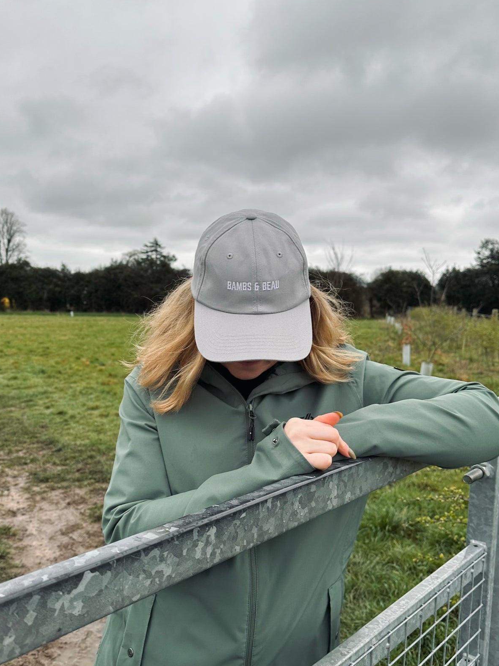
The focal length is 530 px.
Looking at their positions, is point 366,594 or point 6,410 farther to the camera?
point 6,410

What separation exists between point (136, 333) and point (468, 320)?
1656 cm

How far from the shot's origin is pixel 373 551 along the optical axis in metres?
3.89

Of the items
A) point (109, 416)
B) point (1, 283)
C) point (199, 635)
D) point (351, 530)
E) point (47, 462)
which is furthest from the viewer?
point (1, 283)

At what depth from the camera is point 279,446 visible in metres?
1.01

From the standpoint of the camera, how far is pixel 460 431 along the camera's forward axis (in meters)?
1.36

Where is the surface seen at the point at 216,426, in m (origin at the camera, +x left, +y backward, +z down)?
(0.09, -1.47, 0.26)

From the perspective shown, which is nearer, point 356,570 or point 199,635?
point 199,635

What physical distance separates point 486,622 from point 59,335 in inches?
860

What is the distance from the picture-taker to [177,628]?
139 cm

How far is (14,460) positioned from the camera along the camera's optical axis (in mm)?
6600

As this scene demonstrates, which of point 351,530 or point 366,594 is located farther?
point 366,594

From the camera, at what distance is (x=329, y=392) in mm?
1581

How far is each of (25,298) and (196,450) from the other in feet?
124

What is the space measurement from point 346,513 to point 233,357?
2.06 feet

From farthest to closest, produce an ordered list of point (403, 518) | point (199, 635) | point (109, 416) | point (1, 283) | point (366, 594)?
1. point (1, 283)
2. point (109, 416)
3. point (403, 518)
4. point (366, 594)
5. point (199, 635)

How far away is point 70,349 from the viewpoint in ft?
57.6

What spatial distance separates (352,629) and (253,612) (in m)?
2.04

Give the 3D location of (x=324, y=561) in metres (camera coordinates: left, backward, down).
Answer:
(-0.22, -1.53, 0.66)

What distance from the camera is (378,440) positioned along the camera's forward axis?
1.16m

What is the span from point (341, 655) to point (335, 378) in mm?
729

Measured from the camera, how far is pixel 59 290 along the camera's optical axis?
126 feet

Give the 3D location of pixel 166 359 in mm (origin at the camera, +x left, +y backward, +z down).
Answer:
(237, -1514, 76)
